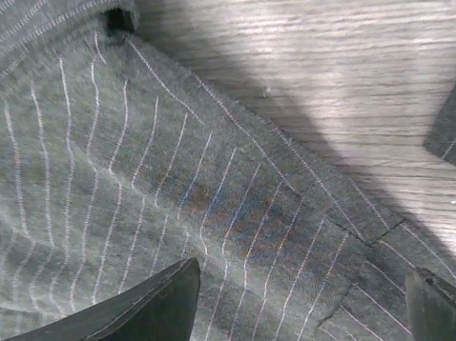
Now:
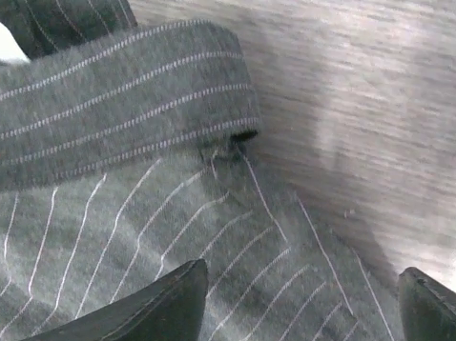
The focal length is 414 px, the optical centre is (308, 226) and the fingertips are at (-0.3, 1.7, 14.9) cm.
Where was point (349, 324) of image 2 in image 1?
[294, 202]
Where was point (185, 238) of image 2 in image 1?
[124, 148]
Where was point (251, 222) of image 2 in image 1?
[168, 113]
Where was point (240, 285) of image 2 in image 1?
[183, 183]
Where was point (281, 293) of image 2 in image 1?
[223, 184]
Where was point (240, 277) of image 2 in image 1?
[182, 176]
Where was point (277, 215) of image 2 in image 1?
[180, 94]
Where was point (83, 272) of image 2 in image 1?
[60, 205]
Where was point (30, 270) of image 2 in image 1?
[17, 211]
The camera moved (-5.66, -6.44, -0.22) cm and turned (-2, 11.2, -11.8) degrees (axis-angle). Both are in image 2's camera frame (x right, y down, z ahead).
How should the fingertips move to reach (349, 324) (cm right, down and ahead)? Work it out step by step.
Same point in image 1: (294, 202)
Lens distortion: small
Corrected for the turn = (294, 202) rotated by (2, -11.2, 11.8) degrees = (219, 176)
Disparity in y = 176 - 324 = -148 px
Pixels from centre = 176 - 226 = -50 px
Depth = (focal length * move down - pixels from centre * move ahead) / disparity = (414 * (-6.44) - (-50) * (-0.22)) / (-148) = (-2666.16 - 11) / (-148) = -2677.16 / (-148) = 18.1 cm
Right of the camera = (x - centre x) * depth / focal length = (349 - 308) * 18.1 / 414 = 1.8 cm
Down from the camera = (y - centre y) * depth / focal length = (324 - 226) * 18.1 / 414 = 4.3 cm
Offset = (right, down, depth) - fingertips = (1.8, 4.3, 18.1) - (-0.3, 1.7, 14.9) = (2.1, 2.6, 3.2) cm
Between the fingers? no
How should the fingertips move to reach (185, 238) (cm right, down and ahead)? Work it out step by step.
Same point in image 1: (124, 148)
Lens distortion: small
Corrected for the turn = (124, 148) rotated by (2, -11.2, 11.8) degrees = (40, 74)
Disparity in y = 74 - 238 = -164 px
Pixels from centre = 74 - 226 = -152 px
Depth = (focal length * move down - pixels from centre * move ahead) / disparity = (414 * (-6.44) - (-152) * (-0.22)) / (-164) = (-2666.16 - 33.44) / (-164) = -2699.6 / (-164) = 16.5 cm
Right of the camera = (x - centre x) * depth / focal length = (185 - 308) * 16.5 / 414 = -4.9 cm
Down from the camera = (y - centre y) * depth / focal length = (238 - 226) * 16.5 / 414 = 0.5 cm
Offset = (right, down, depth) - fingertips = (-4.9, 0.5, 16.5) - (-0.3, 1.7, 14.9) = (-4.6, -1.2, 1.6) cm
Between the fingers? no
